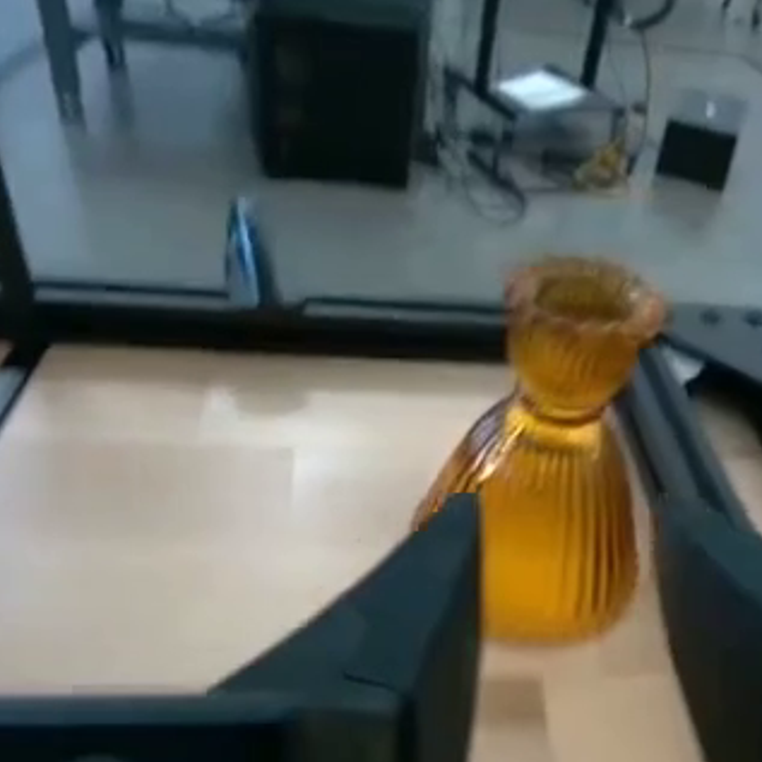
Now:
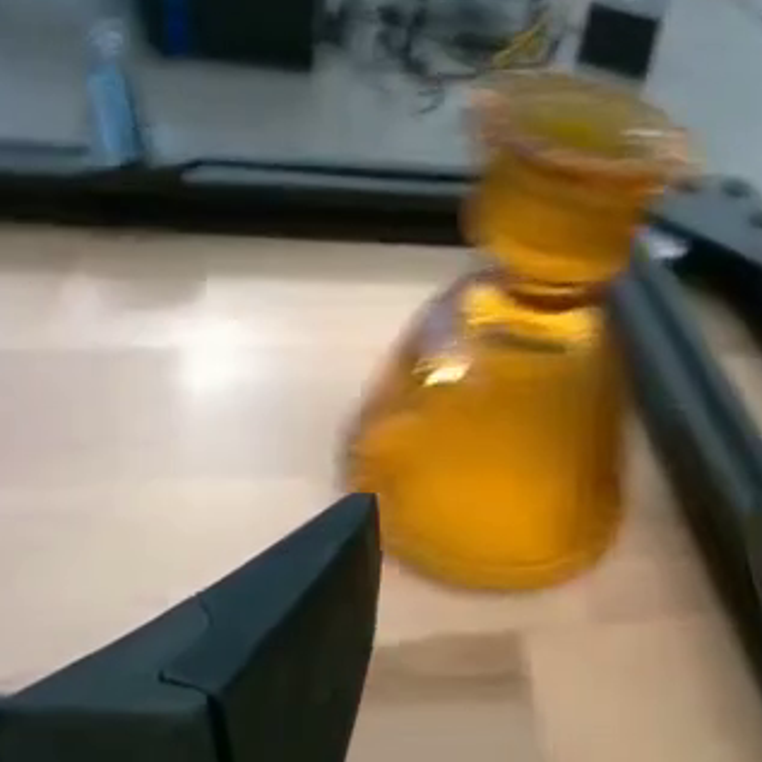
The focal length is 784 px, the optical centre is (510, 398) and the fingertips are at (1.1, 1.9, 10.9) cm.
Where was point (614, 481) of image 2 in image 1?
[627, 560]
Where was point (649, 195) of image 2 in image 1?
[633, 345]
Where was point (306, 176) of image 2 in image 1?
[394, 311]
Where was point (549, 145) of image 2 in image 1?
[555, 309]
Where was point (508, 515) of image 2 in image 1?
[537, 585]
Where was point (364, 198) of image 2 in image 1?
[440, 329]
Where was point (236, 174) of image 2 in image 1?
[341, 309]
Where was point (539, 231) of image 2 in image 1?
[551, 371]
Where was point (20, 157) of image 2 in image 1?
[180, 299]
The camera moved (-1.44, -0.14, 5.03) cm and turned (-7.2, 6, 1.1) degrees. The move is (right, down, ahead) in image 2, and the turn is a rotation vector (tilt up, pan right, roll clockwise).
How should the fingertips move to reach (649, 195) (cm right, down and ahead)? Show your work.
In image 1: (633, 345)
Lens distortion: small
Without the rotation = (633, 345) rotated by (7.2, -6, -1.1) degrees = (549, 244)
Shift in x = 549 - 649 = -100 px
Pixels from centre = 549 - 510 = 39 px
Depth = (focal length × move right - pixels from centre × move ahead) / shift = (784 × (-1.44) - 39 × 5.03) / (-100) = (-1128.96 - 196.17) / (-100) = -1325.13 / (-100) = 13.3 cm
Right of the camera = (x - centre x) × depth / focal length = (649 - 510) × 13.3 / 784 = 2.4 cm
Down from the camera = (y - centre y) × depth / focal length = (195 - 398) × 13.3 / 784 = -3.4 cm
Offset = (right, down, depth) - fingertips = (2.4, -3.4, 13.3) - (1.1, 1.9, 10.9) = (1.3, -5.3, 2.4) cm
If I closed now, would that point be between the fingertips? no
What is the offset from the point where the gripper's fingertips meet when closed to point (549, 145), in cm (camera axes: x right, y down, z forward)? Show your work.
In image 1: (555, 309)
Lens distortion: small
Without the rotation = (555, 309) rotated by (7.2, -6, -1.1) degrees = (470, 207)
Shift in x = 470 - 549 = -79 px
Pixels from centre = 470 - 510 = -40 px
Depth = (focal length × move right - pixels from centre × move ahead) / shift = (784 × (-1.44) - (-40) × 5.03) / (-79) = (-1128.96 - (-201.2)) / (-79) = -927.76 / (-79) = 11.7 cm
Right of the camera = (x - centre x) × depth / focal length = (549 - 510) × 11.7 / 784 = 0.6 cm
Down from the camera = (y - centre y) × depth / focal length = (145 - 398) × 11.7 / 784 = -3.8 cm
Offset = (right, down, depth) - fingertips = (0.6, -3.8, 11.7) - (1.1, 1.9, 10.9) = (-0.5, -5.7, 0.8) cm
If I closed now, would that point be between the fingertips? no
